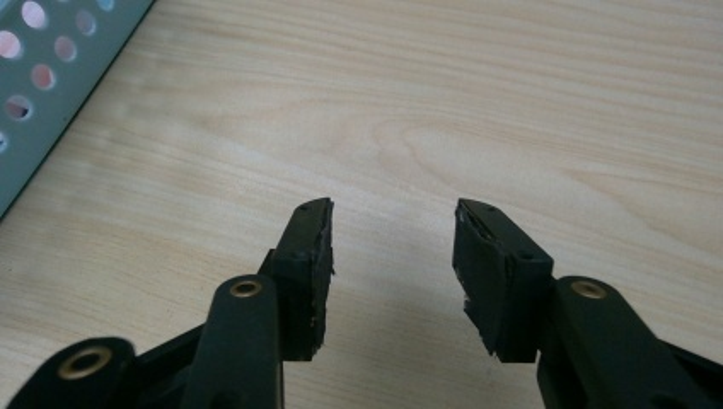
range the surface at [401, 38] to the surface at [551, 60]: 7 cm
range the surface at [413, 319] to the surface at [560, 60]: 14 cm
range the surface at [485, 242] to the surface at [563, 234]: 8 cm
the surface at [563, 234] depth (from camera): 14 cm
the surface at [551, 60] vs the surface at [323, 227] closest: The surface at [323, 227]
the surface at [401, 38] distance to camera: 18 cm
